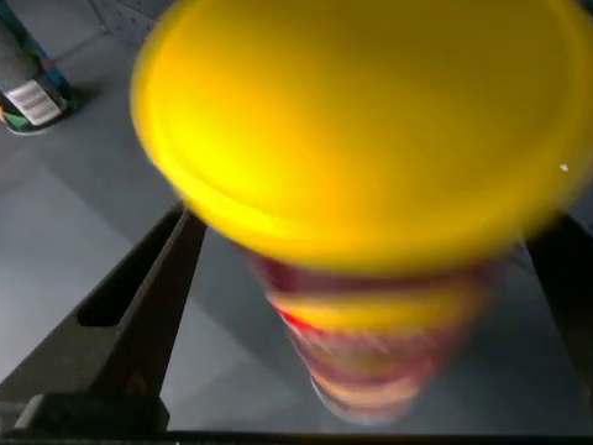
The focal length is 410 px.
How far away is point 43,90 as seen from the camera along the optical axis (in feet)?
1.151

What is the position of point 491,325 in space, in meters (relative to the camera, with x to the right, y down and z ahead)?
(0.121, 0.064, 0.243)

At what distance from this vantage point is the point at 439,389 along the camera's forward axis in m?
0.227

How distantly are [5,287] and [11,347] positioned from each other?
5.0 cm

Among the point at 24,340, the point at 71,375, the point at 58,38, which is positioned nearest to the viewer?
the point at 71,375

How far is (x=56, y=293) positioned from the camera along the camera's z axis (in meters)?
0.296

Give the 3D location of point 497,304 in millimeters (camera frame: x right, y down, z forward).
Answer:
(128, 53, 250)

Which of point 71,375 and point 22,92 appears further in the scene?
point 22,92

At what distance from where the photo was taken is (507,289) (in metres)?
0.255

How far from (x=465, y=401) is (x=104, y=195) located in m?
0.305

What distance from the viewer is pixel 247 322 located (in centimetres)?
26.5

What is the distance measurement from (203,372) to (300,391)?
0.061 meters

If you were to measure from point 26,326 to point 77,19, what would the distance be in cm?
39.3

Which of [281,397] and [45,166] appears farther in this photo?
[45,166]

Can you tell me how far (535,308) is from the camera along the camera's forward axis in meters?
0.246

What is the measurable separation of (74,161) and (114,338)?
1.128 ft

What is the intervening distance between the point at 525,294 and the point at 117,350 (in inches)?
9.97

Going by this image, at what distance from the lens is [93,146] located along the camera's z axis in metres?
0.379

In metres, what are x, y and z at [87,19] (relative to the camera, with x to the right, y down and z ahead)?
(-0.247, -0.241, 0.502)

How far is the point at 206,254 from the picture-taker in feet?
0.975

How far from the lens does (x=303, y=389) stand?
0.237 m

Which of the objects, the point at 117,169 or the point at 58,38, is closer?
the point at 117,169

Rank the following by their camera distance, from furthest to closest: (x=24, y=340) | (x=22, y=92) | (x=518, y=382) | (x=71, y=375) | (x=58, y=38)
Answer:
(x=58, y=38) > (x=22, y=92) > (x=24, y=340) > (x=518, y=382) > (x=71, y=375)
